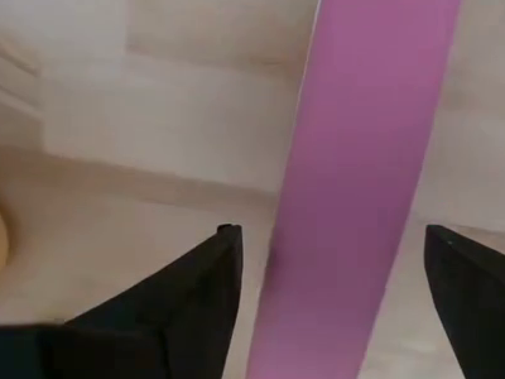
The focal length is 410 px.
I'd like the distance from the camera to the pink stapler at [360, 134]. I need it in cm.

Approximately 9.8 centimetres.

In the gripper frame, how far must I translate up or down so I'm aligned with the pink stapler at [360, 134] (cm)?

Up by 3.1 centimetres.

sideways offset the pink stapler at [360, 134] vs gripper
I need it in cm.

Right by 0.4 centimetres.

